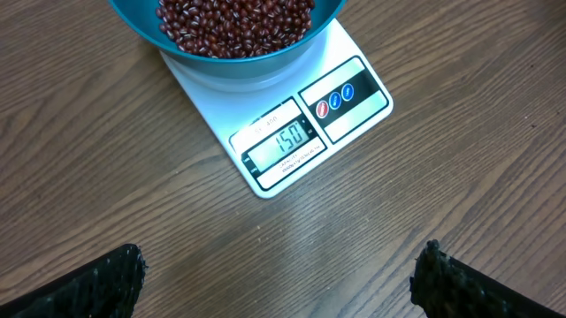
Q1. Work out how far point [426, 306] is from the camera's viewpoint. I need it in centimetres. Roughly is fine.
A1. About 9 centimetres.

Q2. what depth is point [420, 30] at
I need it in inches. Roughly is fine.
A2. It's about 12 inches away.

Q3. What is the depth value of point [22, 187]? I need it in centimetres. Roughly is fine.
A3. 24 centimetres from the camera.

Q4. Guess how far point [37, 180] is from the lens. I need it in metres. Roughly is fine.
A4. Roughly 0.25 metres from the viewpoint.

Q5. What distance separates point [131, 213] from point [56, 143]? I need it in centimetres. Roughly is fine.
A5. roughly 9 centimetres

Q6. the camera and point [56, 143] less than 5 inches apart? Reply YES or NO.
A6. NO

